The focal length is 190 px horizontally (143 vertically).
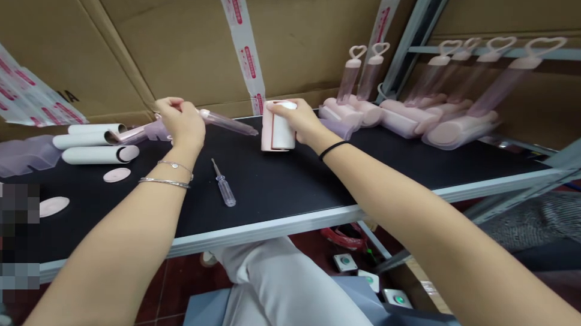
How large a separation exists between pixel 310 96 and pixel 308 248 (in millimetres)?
996

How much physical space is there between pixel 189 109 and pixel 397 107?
390 millimetres

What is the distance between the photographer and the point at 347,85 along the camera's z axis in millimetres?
377

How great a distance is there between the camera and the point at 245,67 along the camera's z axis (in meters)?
0.405

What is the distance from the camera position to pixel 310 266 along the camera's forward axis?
0.392m

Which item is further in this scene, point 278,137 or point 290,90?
point 290,90

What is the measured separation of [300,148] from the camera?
0.366 meters

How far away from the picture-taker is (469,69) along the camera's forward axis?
1.270ft

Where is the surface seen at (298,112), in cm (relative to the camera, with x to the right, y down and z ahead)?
(1.1, -10.4, 29.0)

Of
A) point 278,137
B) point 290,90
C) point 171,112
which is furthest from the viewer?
point 290,90

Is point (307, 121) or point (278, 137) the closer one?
point (307, 121)

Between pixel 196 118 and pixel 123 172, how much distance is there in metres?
0.188

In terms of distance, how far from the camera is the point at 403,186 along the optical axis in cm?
22.5

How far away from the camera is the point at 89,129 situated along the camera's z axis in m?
0.334

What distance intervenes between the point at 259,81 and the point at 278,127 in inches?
8.96

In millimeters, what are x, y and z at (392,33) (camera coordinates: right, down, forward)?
(229, -393, 460)

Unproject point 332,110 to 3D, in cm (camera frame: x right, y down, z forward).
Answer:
(8.8, -15.3, 42.4)

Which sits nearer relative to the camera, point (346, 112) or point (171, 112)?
point (171, 112)

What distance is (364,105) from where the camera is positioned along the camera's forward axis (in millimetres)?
418

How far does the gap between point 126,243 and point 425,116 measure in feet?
1.567

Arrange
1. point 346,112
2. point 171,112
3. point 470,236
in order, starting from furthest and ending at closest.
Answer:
point 346,112
point 171,112
point 470,236

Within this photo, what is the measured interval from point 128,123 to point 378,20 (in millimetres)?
646

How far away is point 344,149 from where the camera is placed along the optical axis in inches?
10.46
